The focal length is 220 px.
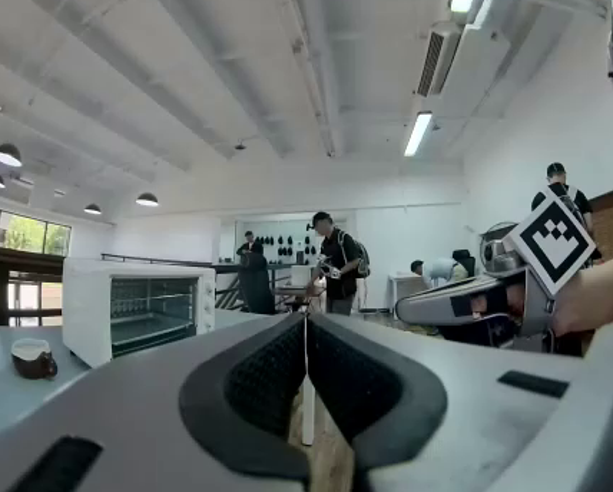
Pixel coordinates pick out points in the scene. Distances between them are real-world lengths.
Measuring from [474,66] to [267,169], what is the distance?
4577 mm

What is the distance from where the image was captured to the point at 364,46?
2033 mm

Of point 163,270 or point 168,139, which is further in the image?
point 168,139

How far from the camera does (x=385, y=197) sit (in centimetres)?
462.2

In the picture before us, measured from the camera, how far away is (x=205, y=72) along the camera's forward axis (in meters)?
2.408

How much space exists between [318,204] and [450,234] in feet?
10.062

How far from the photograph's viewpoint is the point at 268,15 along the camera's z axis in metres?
1.618

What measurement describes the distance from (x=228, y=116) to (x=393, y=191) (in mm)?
3831

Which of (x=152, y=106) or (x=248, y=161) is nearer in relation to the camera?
(x=152, y=106)

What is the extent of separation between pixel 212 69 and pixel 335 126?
2294mm

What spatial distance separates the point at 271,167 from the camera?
497.0 centimetres

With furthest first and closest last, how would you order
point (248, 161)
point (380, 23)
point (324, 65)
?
point (248, 161), point (324, 65), point (380, 23)

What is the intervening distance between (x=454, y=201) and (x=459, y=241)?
36.48 inches

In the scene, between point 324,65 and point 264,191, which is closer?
point 324,65

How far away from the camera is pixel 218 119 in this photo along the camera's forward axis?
11.595 feet

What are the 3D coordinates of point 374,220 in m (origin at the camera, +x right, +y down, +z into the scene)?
(1.514, -0.550, 4.677)

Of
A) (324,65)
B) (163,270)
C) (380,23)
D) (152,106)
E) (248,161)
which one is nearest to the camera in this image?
(163,270)

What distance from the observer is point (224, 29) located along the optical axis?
1.759 m

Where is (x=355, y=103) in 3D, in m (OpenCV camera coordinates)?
(0.868, -2.407, 3.167)

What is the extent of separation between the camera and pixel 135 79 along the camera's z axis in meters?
2.173

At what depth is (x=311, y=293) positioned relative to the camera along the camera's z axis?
249.5 centimetres

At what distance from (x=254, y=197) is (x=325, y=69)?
10.934 ft

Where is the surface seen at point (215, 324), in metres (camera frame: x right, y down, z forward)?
(-0.434, 0.391, 1.001)
